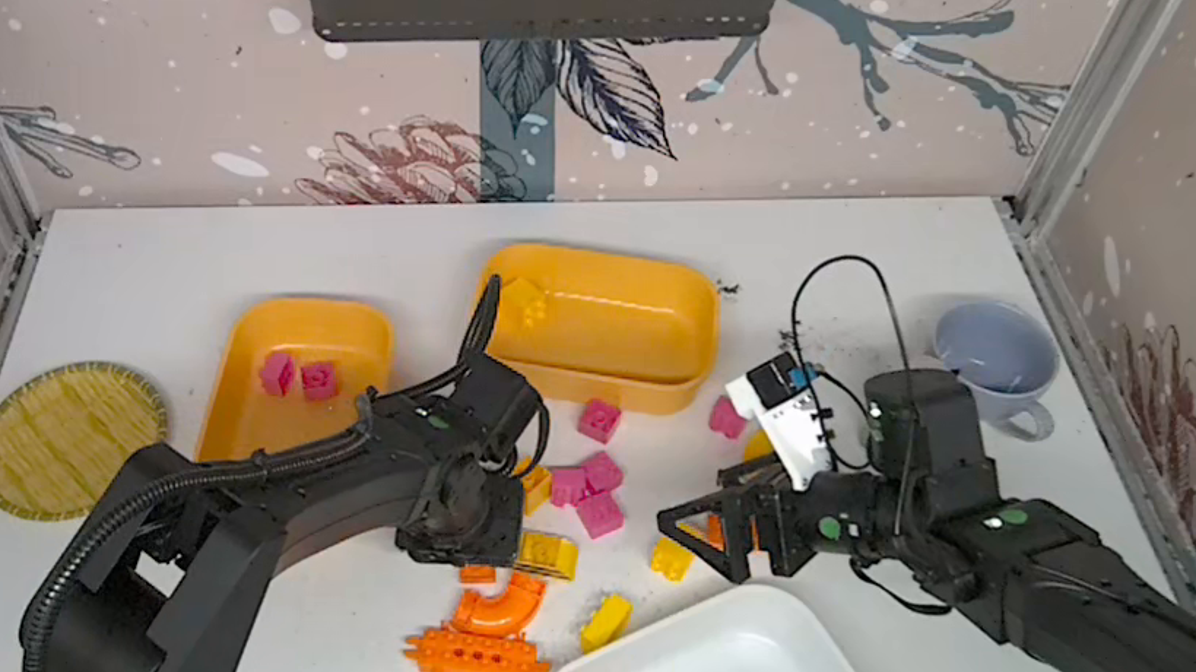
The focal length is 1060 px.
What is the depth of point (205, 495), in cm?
54.9
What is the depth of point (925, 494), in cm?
66.6
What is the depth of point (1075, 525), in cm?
62.2
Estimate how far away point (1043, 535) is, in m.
0.617
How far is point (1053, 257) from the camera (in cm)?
127.0
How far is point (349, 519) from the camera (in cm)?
62.9
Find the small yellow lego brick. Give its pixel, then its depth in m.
(608, 623), 0.892 m
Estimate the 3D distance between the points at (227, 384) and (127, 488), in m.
0.496
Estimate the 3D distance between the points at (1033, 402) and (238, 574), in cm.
80.5
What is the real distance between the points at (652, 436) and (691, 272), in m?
0.192
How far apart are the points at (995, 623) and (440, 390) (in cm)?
39.3
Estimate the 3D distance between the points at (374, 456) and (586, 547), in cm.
38.4
